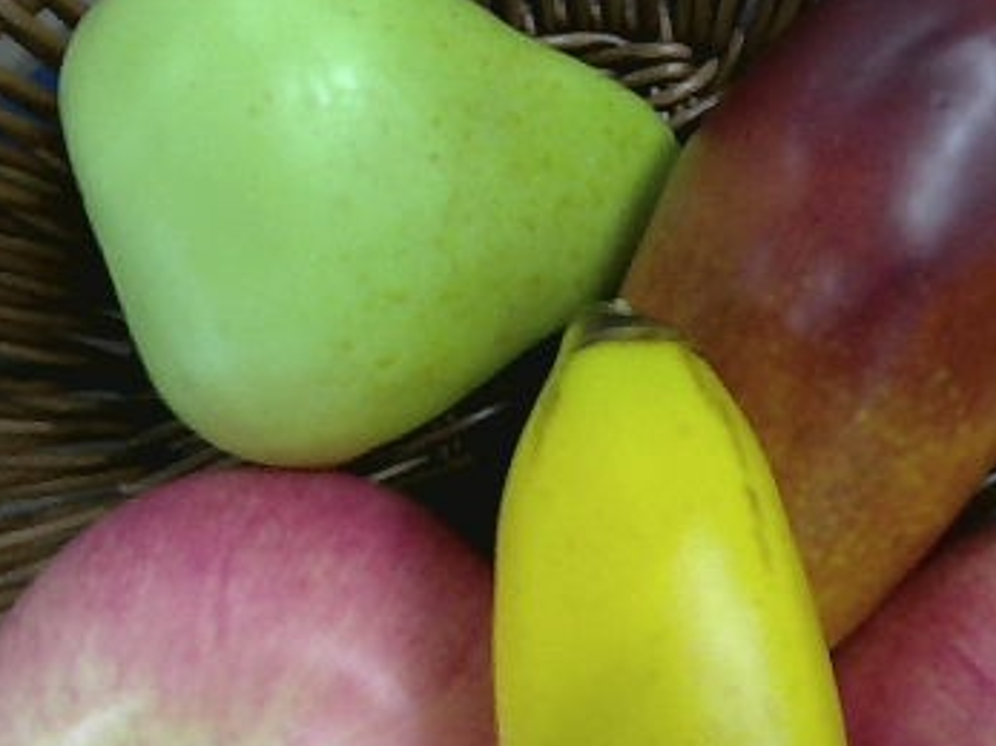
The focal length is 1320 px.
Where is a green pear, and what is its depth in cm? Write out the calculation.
Location: (360, 190)
Endpoints: (67, 54), (540, 337)
Apparent span = sqrt((540 - 67)**2 + (337 - 54)**2) = 551 px
Real span ~ 7.5 cm
Depth = focal length * real span / apparent span = 1320 * 7.5 / 551 = 18.0 cm
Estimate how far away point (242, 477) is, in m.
0.18
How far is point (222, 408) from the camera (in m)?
0.18
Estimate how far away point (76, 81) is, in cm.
17.8
